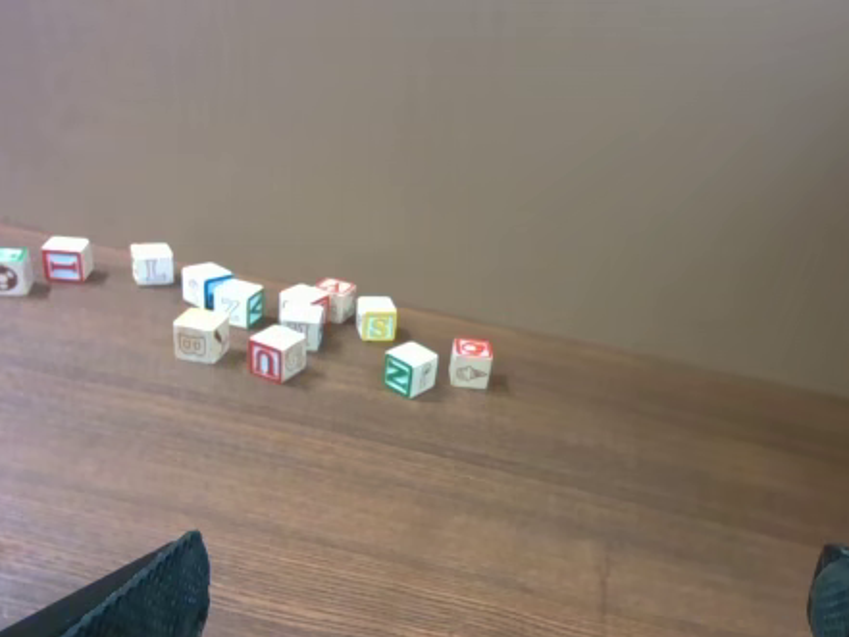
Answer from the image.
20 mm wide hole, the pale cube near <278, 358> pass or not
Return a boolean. false
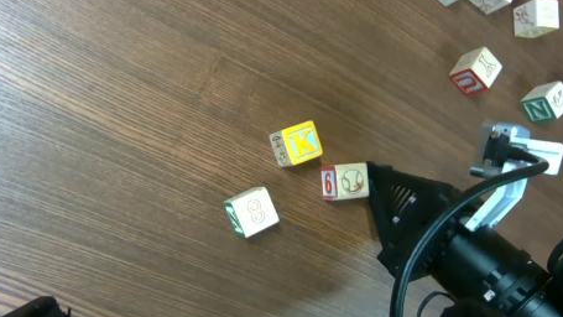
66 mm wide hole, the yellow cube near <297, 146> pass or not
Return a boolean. true
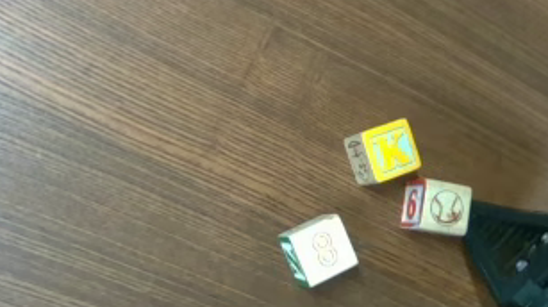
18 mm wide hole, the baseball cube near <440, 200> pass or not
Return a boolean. false
